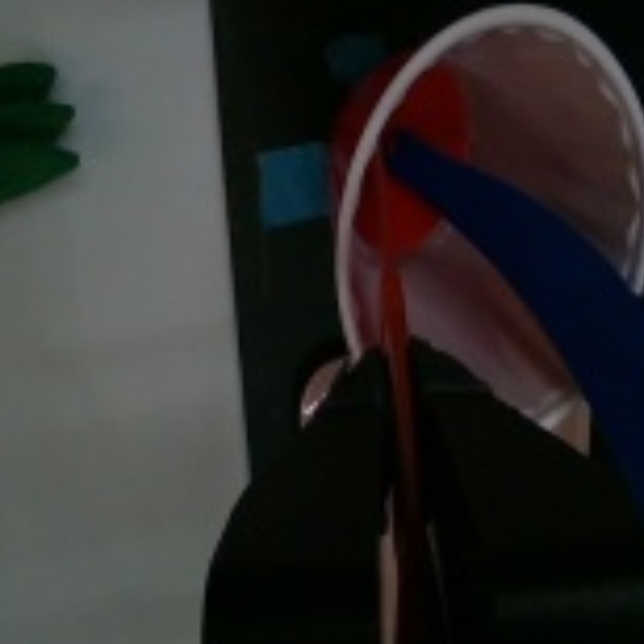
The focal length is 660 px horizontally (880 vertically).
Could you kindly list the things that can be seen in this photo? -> I can see a dark gripper, a white-rimmed container, a curved blue object, a thin red object, a red round shape, blue patches, a green object and a pale flat surface.
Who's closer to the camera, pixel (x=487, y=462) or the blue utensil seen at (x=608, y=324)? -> Pixel (x=487, y=462)
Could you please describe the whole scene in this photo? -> A dark gripper reaches up from the bottom of a dimly lit view, towards a tilted white-rimmed container with a red round shape seen in it. A curved blue object and a thin red one extend into the container's opening. On the left is a pale flat surface with a green object at its edge, beside a dark area with blue patches.
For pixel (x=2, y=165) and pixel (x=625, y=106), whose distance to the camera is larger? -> Pixel (x=2, y=165)
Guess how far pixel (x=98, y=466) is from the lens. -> Roughly 0.281 m
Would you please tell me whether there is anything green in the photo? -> Yes, there is a green object at the left edge.
